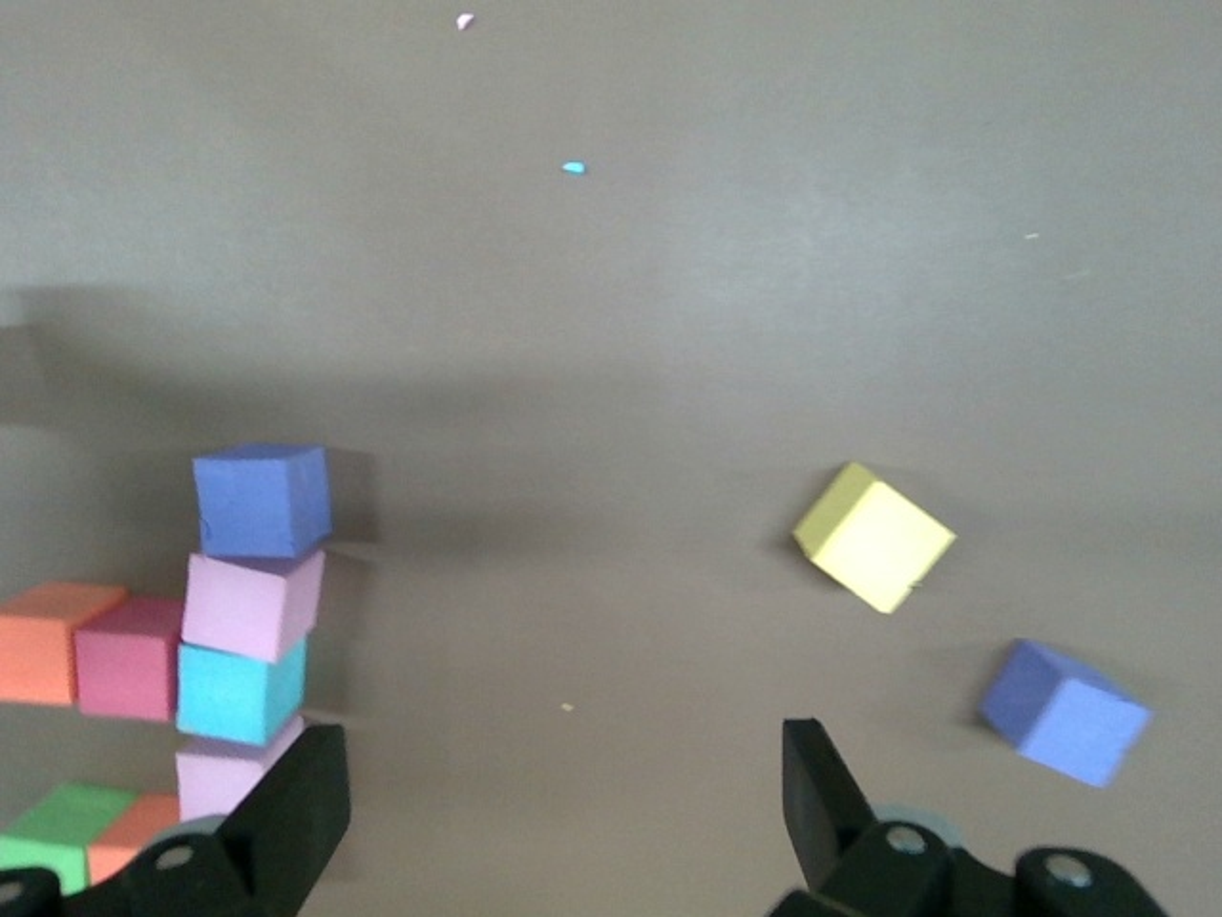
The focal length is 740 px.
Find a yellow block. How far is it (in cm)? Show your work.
Position in the image: (863, 533)
Opposite edges: (820, 500), (921, 576)
Size in pixels = √((921 - 820)² + (576 - 500)²) = 126 px
Real size ≈ 7.6 cm
Distance = focal length × real size / size in pixels = 740 × 7.6 / 126 = 44.6 cm
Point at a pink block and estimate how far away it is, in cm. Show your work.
Position in the image: (252, 610)
Opposite edges: (188, 596), (315, 608)
Size in pixels = √((315 - 188)² + (608 - 596)²) = 128 px
Real size ≈ 8.0 cm
Distance = focal length × real size / size in pixels = 740 × 8.0 / 128 = 46.2 cm
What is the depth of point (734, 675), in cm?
52.4
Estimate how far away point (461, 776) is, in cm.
54.8
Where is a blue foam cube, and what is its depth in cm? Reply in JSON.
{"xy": [1066, 717], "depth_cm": 45.7}
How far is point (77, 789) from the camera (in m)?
0.558
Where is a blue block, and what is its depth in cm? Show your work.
Position in the image: (264, 495)
Opposite edges: (199, 506), (328, 496)
Size in pixels = √((328 - 199)² + (506 - 496)²) = 129 px
Real size ≈ 7.8 cm
Distance = focal length × real size / size in pixels = 740 × 7.8 / 129 = 44.7 cm
